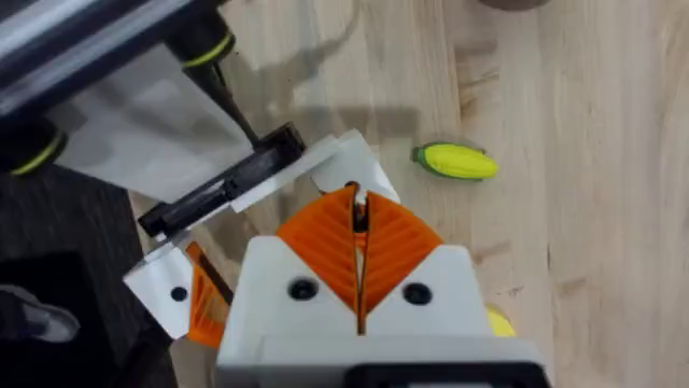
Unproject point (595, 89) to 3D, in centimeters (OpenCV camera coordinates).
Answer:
(27.5, -10.9, 43.8)

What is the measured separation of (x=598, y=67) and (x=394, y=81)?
0.229 m

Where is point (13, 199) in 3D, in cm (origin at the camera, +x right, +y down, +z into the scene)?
(-99.5, 3.6, 116.5)

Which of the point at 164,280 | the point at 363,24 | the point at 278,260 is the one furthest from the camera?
the point at 363,24

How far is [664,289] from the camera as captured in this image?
0.489 m

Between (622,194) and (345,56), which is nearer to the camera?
(345,56)

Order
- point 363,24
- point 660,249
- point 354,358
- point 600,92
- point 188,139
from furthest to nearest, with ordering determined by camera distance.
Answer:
point 660,249, point 600,92, point 363,24, point 188,139, point 354,358

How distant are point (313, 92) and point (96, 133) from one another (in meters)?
0.280

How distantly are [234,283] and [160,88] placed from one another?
32.3 centimetres

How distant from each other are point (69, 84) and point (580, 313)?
0.552 metres

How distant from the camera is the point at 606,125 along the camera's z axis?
17.56 inches

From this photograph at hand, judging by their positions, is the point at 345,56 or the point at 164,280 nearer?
the point at 164,280

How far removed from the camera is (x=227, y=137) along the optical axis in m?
0.202

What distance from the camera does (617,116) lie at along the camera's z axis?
44.6cm

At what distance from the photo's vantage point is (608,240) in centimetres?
47.0

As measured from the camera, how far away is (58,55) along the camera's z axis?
10.2 centimetres

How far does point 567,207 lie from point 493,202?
0.091 meters

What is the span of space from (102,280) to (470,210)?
4.050 feet

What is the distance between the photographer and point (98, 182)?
1.175m

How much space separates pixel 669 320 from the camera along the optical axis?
497 millimetres

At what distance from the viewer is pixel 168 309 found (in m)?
0.250

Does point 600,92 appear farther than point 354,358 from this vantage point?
Yes

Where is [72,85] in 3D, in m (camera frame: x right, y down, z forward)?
(-0.075, -0.028, 0.107)
